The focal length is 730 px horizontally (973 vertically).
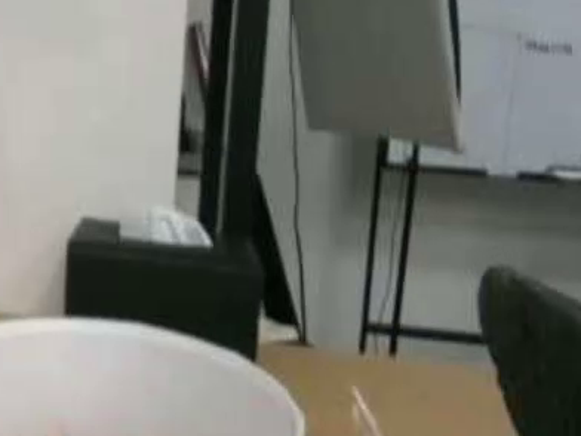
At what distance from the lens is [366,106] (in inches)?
80.23

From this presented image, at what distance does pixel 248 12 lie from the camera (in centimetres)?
95.4

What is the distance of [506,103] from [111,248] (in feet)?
8.21

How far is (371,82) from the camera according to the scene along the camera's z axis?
2.00m

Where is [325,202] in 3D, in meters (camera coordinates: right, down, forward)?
(0.127, -0.046, 3.088)

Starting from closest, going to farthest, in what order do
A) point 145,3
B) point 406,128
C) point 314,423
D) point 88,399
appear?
1. point 88,399
2. point 314,423
3. point 145,3
4. point 406,128

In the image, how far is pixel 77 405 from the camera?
18.43 inches

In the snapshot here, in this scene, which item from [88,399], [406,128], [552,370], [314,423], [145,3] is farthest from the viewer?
[406,128]

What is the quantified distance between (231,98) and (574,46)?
2.35 m

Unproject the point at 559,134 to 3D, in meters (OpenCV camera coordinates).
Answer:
(0.999, -0.232, 3.035)

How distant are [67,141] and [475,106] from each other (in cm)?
236.4

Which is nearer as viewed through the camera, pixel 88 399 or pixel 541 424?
pixel 541 424

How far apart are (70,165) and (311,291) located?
2.36 metres

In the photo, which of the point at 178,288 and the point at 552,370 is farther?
the point at 178,288

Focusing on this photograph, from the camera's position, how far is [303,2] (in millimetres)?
2051

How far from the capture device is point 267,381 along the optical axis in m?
0.45

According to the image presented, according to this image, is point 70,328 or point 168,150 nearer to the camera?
point 70,328

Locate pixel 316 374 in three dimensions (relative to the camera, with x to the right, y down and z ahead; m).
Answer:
(0.025, 0.127, 0.794)

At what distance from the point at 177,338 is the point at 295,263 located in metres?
2.60

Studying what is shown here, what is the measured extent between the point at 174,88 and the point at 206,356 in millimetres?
400

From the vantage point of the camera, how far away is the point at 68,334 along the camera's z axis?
0.47 m

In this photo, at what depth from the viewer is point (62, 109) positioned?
80.0cm

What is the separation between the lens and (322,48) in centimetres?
206.1
